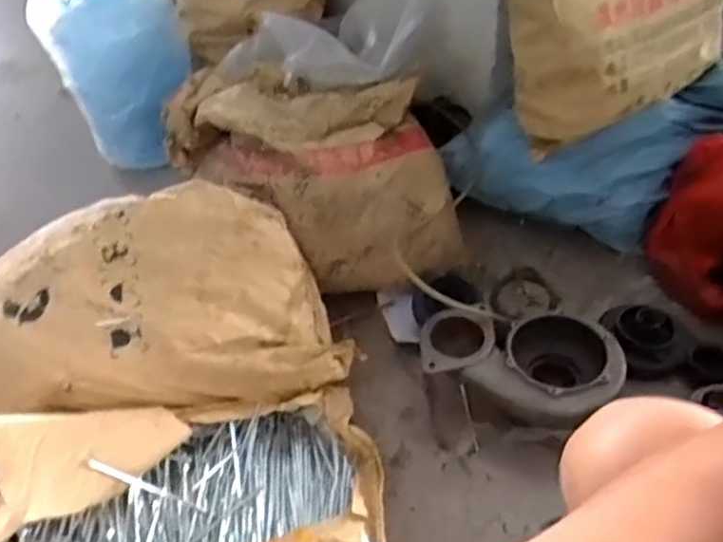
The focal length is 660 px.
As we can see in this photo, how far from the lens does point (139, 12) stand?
1.284m

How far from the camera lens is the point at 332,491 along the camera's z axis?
0.913 metres

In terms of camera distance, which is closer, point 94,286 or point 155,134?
point 94,286

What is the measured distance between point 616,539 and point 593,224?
37.52 inches

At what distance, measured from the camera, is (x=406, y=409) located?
988 mm

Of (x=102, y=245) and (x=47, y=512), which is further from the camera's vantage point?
(x=102, y=245)

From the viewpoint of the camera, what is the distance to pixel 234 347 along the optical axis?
36.15 inches

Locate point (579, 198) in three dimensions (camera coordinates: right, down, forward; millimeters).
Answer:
(373, -124, 1139)

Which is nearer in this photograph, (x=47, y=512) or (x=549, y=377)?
(x=47, y=512)

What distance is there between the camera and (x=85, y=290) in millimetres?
908

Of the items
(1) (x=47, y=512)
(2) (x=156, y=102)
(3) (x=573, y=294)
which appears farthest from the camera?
(2) (x=156, y=102)

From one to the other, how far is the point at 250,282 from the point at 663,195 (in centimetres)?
71.0

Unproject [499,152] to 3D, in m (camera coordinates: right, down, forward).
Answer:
(0.243, -0.209, 1.169)

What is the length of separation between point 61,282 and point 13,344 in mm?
106

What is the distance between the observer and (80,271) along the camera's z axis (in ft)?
3.111

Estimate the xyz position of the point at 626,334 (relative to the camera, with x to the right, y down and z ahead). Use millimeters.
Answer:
(399, 96, 1001)

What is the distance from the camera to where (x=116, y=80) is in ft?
4.411

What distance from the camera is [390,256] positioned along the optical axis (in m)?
1.082

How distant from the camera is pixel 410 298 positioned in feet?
3.694

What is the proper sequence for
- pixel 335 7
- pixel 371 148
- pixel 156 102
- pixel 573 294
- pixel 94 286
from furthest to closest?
pixel 335 7 → pixel 156 102 → pixel 573 294 → pixel 371 148 → pixel 94 286

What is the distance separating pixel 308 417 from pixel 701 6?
0.887m

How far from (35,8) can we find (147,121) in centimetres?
29.7

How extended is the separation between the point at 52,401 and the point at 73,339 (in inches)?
3.55
